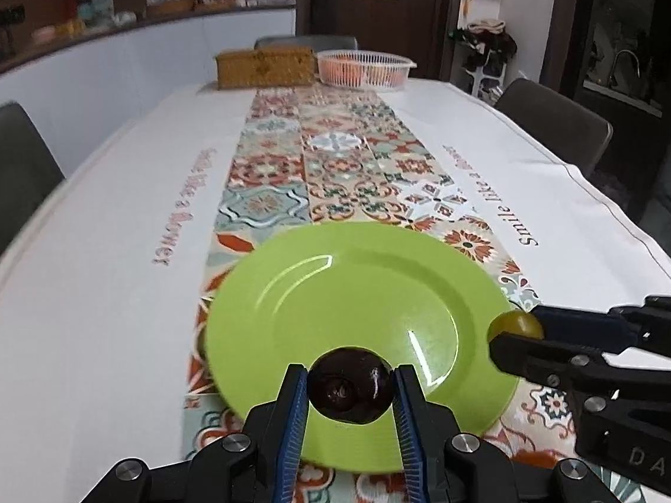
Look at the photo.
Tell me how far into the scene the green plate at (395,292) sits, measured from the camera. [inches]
Maybe 11.3 in.
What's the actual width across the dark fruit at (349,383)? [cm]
That'd be about 2.8 cm.
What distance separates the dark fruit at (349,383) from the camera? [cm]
The depth is 11.2 cm.
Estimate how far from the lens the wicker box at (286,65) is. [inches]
Looks like 31.3 in.
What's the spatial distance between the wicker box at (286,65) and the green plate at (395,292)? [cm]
Just about 77.8 cm.
